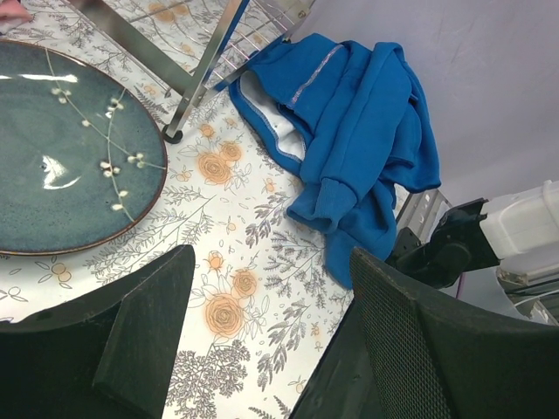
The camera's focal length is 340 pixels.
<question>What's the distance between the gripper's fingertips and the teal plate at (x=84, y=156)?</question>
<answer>Around 24.7 cm.</answer>
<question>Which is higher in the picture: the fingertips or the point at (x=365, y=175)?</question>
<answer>The point at (x=365, y=175).</answer>
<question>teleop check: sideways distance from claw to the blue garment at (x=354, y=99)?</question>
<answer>Right: 11.9 cm.</answer>
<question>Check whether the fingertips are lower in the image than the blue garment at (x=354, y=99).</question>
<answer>Yes.</answer>
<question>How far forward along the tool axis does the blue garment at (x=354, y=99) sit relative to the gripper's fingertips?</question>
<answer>Around 36.9 cm.</answer>
